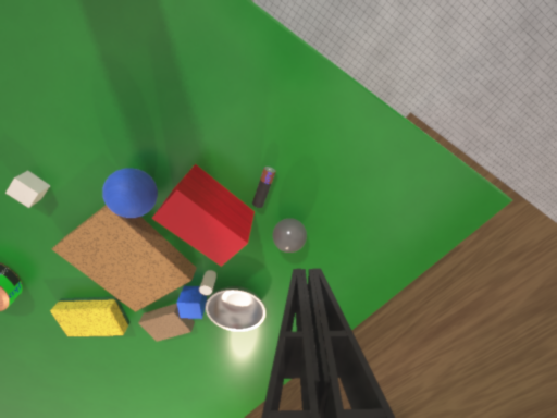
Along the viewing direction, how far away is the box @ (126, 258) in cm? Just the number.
40.5

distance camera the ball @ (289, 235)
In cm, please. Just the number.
35.9

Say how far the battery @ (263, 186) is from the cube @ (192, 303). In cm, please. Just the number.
20.8

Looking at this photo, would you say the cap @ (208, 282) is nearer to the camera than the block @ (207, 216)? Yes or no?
no

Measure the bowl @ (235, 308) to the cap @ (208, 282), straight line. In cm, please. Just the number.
8.2

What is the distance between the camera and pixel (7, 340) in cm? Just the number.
55.5

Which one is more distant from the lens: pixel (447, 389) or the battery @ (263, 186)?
pixel (447, 389)

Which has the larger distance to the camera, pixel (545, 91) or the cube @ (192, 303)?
pixel (545, 91)

